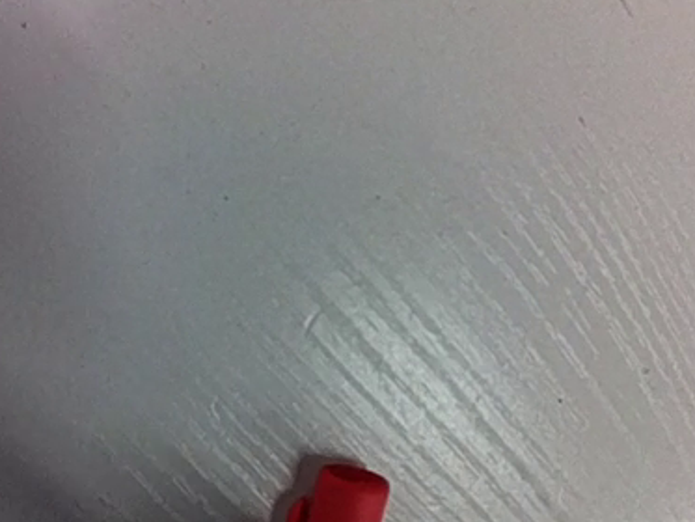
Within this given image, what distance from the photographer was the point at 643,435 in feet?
0.356

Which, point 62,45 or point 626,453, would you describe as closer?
point 62,45

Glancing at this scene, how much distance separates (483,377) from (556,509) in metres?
0.030

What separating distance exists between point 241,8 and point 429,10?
1.20 inches

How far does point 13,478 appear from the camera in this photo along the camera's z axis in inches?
3.24

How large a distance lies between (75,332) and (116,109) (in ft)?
0.109

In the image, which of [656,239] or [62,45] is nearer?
[62,45]

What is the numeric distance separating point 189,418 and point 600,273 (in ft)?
0.240

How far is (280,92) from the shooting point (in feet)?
0.304

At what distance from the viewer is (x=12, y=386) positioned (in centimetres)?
8.3

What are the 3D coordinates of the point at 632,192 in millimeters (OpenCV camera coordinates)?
(52, -13, 108)

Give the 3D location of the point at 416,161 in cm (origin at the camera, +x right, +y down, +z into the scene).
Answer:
(1.1, -1.5, 9.8)

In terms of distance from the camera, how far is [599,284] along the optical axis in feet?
0.347

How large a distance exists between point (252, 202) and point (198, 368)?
25mm

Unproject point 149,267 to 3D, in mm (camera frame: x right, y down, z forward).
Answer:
(-28, 1, 88)

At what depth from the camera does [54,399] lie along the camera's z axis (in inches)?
3.32

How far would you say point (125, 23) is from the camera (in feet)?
0.286

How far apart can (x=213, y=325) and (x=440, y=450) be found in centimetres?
4.1

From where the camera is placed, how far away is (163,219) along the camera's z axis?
0.290 ft

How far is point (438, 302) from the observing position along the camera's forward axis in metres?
0.098
